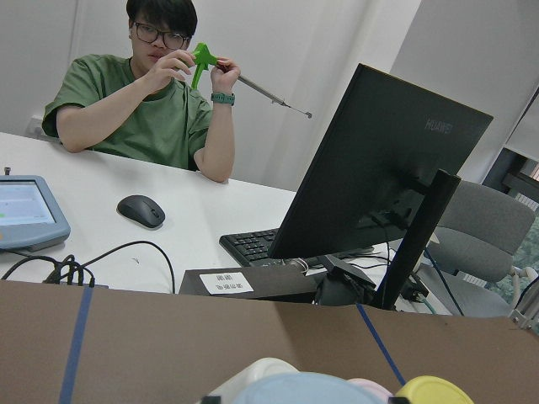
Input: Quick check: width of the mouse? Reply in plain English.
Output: To fit around the mouse, the fingers should spread 6.1 centimetres.
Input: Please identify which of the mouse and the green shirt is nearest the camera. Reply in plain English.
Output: Between the mouse and the green shirt, the one that comes first in depth is the mouse.
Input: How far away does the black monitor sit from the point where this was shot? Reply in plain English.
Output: The camera sees the black monitor at a depth of 61.6 centimetres.
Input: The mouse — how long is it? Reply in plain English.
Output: The estimated length of the mouse is 9.8 centimetres.
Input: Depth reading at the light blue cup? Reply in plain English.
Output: Along the camera's viewing axis, the light blue cup is 15.5 centimetres out.
